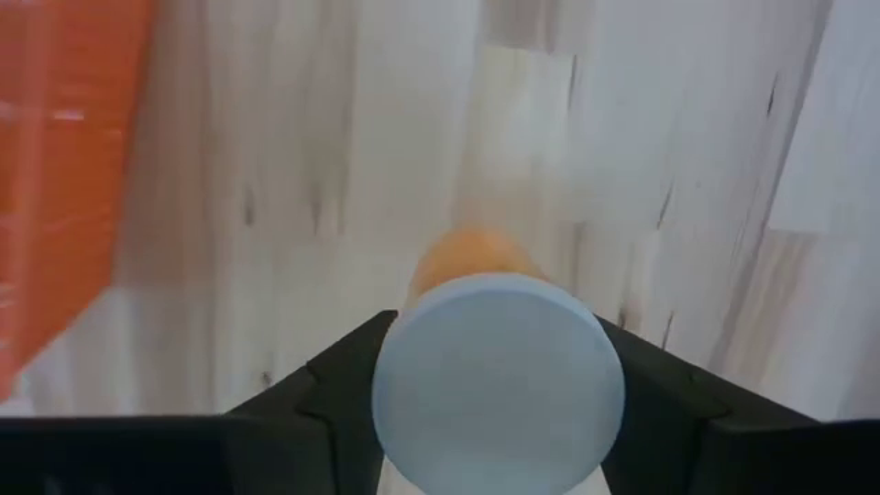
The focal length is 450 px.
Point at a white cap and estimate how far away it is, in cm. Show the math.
Location: (499, 377)
Edge pixels: (373, 384), (623, 384)
Apparent size = 623 − 373 = 250 px
True size ≈ 4.2 cm
Distance = focal length × true size / apparent size = 450 × 4.2 / 250 = 7.6 cm
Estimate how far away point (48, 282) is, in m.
0.137
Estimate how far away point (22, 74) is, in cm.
10.8
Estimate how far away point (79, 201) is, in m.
0.141
